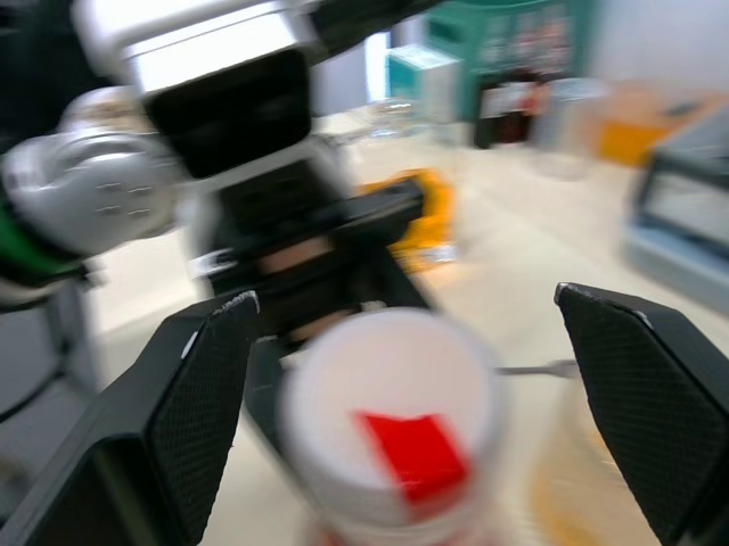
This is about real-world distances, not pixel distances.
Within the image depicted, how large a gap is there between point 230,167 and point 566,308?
0.092 meters

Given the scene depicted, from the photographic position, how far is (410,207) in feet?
0.466

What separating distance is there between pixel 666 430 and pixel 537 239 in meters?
0.375

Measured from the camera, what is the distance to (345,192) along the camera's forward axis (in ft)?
0.470

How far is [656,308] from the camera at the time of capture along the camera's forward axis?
7.5 centimetres

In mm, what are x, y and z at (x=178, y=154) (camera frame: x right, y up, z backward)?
(-46, 28, -110)

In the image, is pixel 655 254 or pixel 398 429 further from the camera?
pixel 655 254

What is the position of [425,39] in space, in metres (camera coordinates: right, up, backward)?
(0.083, 0.312, -0.605)

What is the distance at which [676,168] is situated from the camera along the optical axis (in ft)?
1.091

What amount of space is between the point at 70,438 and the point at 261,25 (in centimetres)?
8.3

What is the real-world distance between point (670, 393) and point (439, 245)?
1.036 ft

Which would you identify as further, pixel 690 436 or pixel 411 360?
pixel 411 360

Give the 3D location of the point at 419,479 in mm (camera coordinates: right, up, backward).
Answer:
(9, -35, -73)

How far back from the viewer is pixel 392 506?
0.242 feet

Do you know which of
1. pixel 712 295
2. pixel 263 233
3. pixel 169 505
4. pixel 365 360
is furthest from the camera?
pixel 712 295

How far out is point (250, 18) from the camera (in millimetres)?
94

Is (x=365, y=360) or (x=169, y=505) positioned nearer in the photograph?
(x=169, y=505)

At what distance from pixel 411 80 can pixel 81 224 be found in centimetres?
48.4

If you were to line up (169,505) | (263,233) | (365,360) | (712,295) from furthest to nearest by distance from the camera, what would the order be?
(712,295) > (263,233) > (365,360) > (169,505)

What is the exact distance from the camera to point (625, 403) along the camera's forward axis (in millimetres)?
76

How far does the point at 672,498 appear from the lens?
0.215 feet

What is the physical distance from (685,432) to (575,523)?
0.526ft

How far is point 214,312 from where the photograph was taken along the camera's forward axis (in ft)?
0.261
